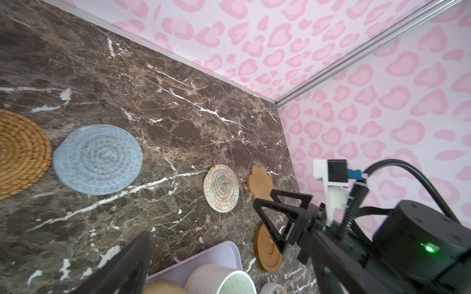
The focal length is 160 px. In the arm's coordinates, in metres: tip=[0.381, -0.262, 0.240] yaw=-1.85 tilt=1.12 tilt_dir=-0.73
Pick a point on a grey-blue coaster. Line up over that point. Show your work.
Grey-blue coaster: at (97, 158)
Going straight down, the gripper lands at: (123, 241)
Gap right in the picture ≈ -0.064 m
Gap up in the picture ≈ 0.103 m
Picture right, in the arm's axes = (cos(yaw), sin(yaw)) = (cos(-1.85), sin(-1.85)) = (-0.276, -0.961)
Picture up, in the arm's axes = (-sin(yaw), cos(yaw)) = (0.961, -0.276)
Move = gap right · picture right + gap up · picture up = -0.064 · (-0.276, -0.961) + 0.103 · (0.961, -0.276) = (0.117, 0.033) m
Target = tip + move = (0.381, -0.262) + (0.117, 0.033) = (0.498, -0.229) m
Distance to move = √(0.117² + 0.033²) = 0.122 m
Lined up already (within 0.02 m)? 0.122 ≥ 0.02, so no
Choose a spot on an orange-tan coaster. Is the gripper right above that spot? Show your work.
Orange-tan coaster: at (267, 253)
Going straight down, the gripper lands at: (123, 241)
Gap right in the picture ≈ 0.332 m
Gap up in the picture ≈ -0.030 m
Picture right, in the arm's axes = (cos(yaw), sin(yaw)) = (cos(-1.85), sin(-1.85)) = (-0.276, -0.961)
Picture up, in the arm's axes = (-sin(yaw), cos(yaw)) = (0.961, -0.276)
Move = gap right · picture right + gap up · picture up = 0.332 · (-0.276, -0.961) + (-0.030) · (0.961, -0.276) = (-0.120, -0.311) m
Target = tip + move = (0.381, -0.262) + (-0.120, -0.311) = (0.261, -0.573) m
Distance to move = √((-0.120)² + (-0.311)²) = 0.333 m
Lined up (within 0.02 m)? 0.333 ≥ 0.02, so no
